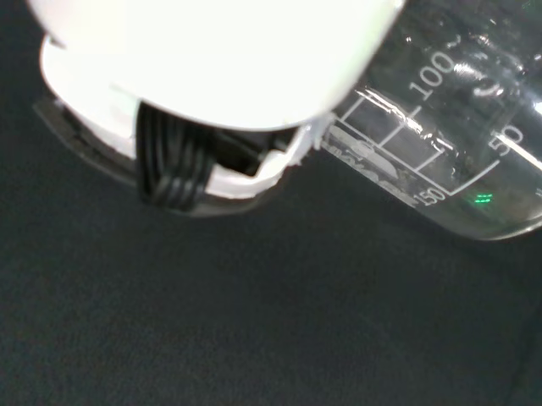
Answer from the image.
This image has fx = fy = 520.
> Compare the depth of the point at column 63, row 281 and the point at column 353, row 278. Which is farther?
the point at column 353, row 278
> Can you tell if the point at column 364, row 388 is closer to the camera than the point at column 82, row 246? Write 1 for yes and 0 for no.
0
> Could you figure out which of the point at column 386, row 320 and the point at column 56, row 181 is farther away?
the point at column 386, row 320
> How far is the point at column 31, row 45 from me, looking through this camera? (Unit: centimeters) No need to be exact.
approx. 24 cm
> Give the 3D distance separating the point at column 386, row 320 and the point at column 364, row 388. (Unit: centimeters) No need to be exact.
approx. 4 cm
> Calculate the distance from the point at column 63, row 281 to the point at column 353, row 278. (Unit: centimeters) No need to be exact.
approx. 15 cm
